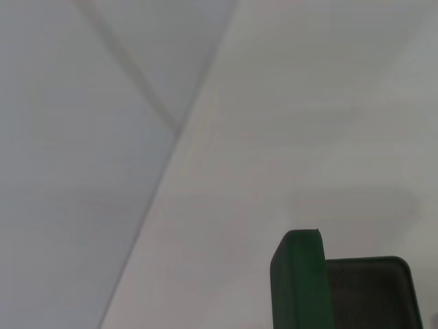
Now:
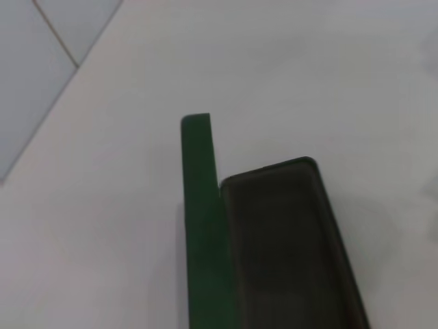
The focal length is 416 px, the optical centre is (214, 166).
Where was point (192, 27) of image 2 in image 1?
[263, 92]
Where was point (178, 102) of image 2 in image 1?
[261, 162]
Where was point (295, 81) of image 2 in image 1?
[357, 139]
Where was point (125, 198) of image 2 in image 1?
[233, 247]
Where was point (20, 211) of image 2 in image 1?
[155, 261]
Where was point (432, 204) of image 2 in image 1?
out of view
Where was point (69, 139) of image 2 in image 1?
[180, 199]
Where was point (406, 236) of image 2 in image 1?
out of view
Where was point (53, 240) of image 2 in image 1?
[185, 283]
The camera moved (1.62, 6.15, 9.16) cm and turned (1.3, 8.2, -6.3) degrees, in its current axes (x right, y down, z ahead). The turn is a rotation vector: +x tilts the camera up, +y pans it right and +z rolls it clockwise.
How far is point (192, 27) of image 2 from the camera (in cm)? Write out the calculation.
Same point in image 1: (263, 92)
Lens distortion: small
Without the rotation = (263, 92) rotated by (-1.3, -8.2, 6.3) degrees = (210, 105)
Parallax in y = 105 − 27 = 78 px
Pixels from centre = 105 − 166 = -61 px
Depth = (focal length × move down − pixels from centre × move ahead) ÷ parallax = (416 × 6.15 − (-61) × 9.16) ÷ 78 = (2558.4 − (-558.76)) ÷ 78 = 3117.16 ÷ 78 = 40.0 cm
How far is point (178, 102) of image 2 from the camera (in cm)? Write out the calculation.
Same point in image 1: (261, 162)
Lens distortion: small
Without the rotation = (261, 162) rotated by (-1.3, -8.2, 6.3) degrees = (201, 173)
Parallax in y = 173 − 102 = 71 px
Pixels from centre = 173 − 166 = 7 px
Depth = (focal length × move down − pixels from centre × move ahead) ÷ parallax = (416 × 6.15 − 7 × 9.16) ÷ 71 = (2558.4 − 64.12) ÷ 71 = 2494.28 ÷ 71 = 35.1 cm
